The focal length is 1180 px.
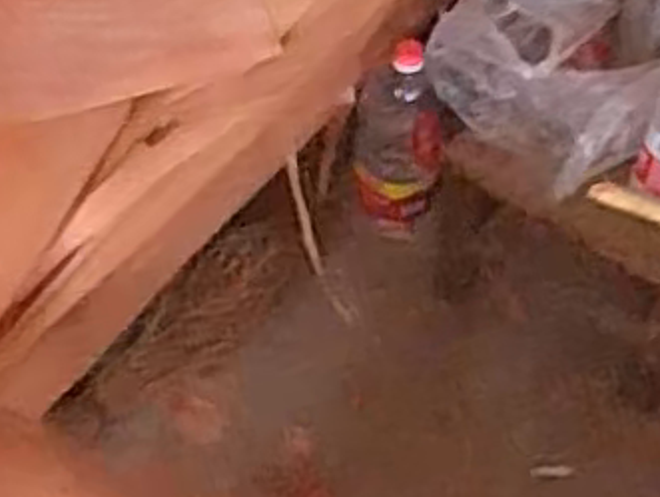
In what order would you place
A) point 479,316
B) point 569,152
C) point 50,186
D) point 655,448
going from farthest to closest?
point 479,316
point 655,448
point 569,152
point 50,186

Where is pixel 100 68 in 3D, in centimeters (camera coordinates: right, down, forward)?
(-22.9, -17.9, 116.1)

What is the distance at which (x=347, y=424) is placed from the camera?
1503 millimetres

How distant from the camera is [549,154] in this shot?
1300 mm

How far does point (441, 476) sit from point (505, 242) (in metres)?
0.31

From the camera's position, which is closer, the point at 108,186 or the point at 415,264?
the point at 108,186

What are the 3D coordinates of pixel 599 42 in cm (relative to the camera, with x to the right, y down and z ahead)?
(30.3, -23.3, 135.6)

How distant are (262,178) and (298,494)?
15.08 inches

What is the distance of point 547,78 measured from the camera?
1.29 metres

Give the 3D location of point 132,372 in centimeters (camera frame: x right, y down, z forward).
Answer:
(-24.6, 15.4, 146.6)

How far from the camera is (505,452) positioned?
1516 mm

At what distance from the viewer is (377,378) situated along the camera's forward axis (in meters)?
1.54

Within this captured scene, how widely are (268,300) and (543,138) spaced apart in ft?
1.39

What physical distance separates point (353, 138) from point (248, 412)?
16.17 inches

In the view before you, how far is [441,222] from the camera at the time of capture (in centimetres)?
160.4

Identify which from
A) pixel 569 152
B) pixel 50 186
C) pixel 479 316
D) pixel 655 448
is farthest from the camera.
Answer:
pixel 479 316

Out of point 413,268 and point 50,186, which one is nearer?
point 50,186

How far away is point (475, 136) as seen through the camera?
4.345 ft

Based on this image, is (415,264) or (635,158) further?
(415,264)

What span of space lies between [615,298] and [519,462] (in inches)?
9.25

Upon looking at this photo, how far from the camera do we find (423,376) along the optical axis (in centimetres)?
158.1

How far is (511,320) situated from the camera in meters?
1.57

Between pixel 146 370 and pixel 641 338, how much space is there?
609 mm
